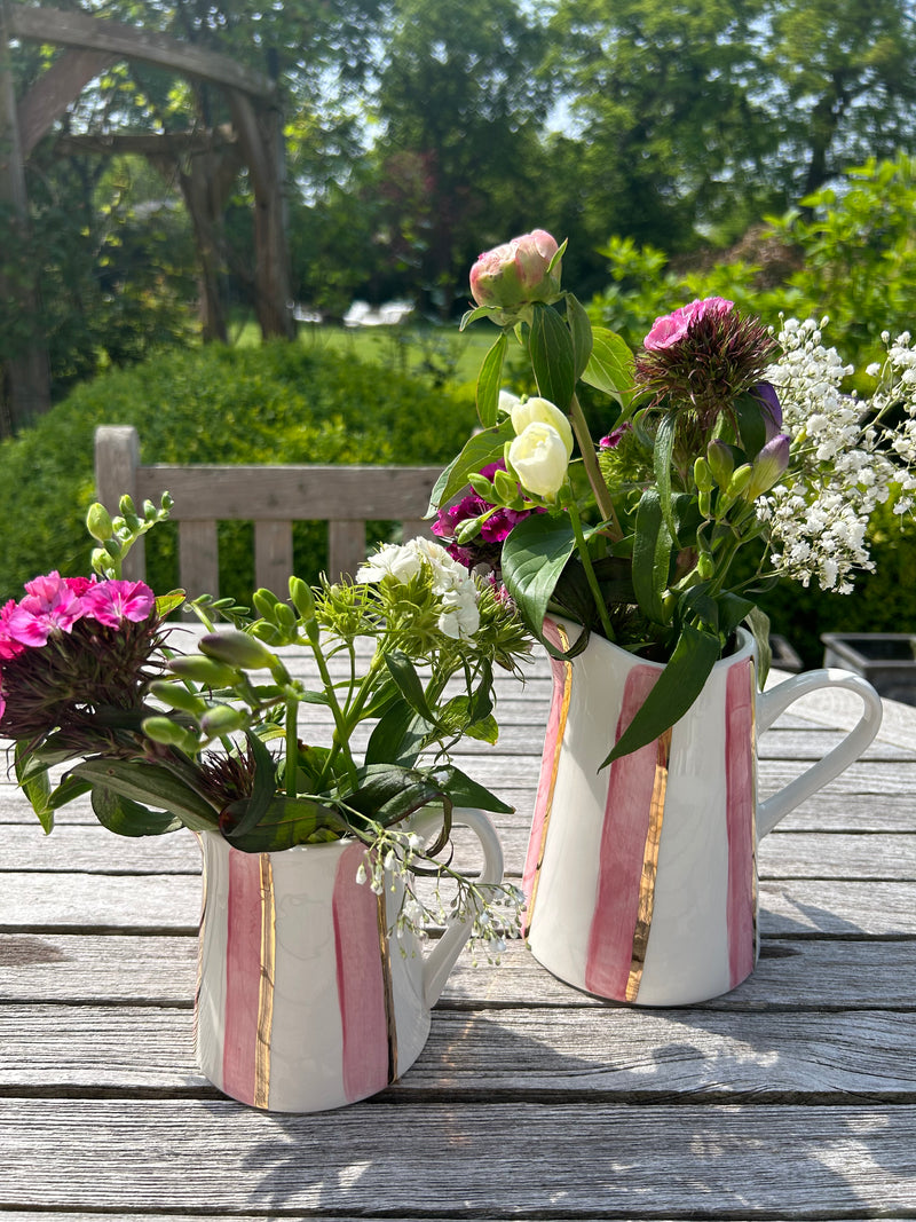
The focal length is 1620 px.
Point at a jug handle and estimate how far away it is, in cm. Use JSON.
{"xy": [456, 927], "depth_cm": 71.1}
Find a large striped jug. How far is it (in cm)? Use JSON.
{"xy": [660, 825], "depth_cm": 73.4}
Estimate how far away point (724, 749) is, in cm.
73.8
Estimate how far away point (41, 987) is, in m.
0.764
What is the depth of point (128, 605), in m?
0.641
